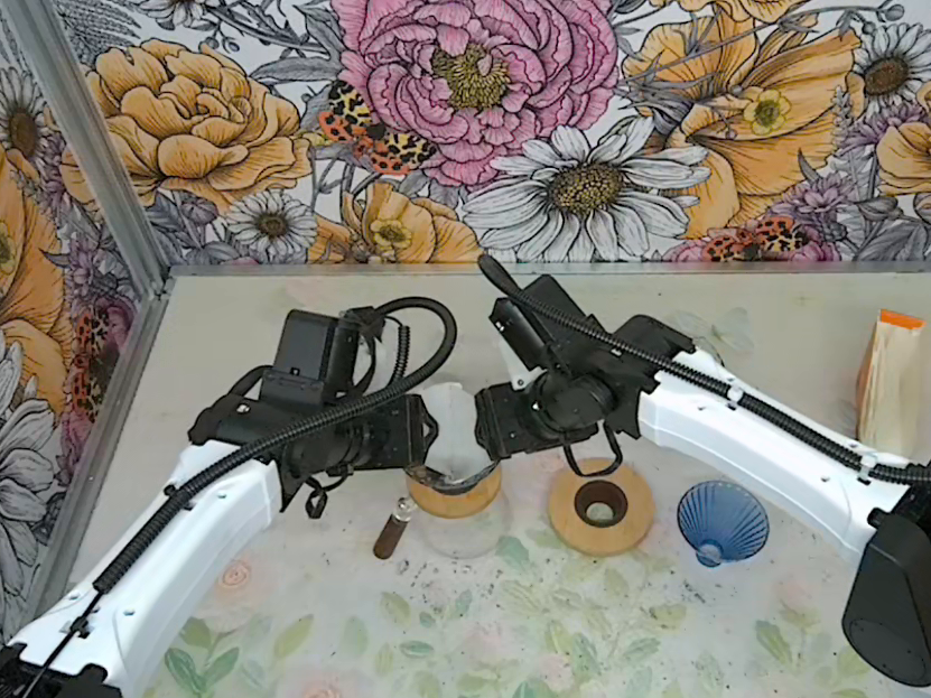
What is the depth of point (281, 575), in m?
0.94
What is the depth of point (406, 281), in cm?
125.7
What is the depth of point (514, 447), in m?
0.77
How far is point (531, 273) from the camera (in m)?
1.27
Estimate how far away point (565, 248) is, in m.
1.26
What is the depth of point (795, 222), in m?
1.23
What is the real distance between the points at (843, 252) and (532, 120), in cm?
52.6
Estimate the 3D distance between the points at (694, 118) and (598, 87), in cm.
13.3
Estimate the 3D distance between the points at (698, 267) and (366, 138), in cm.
52.7
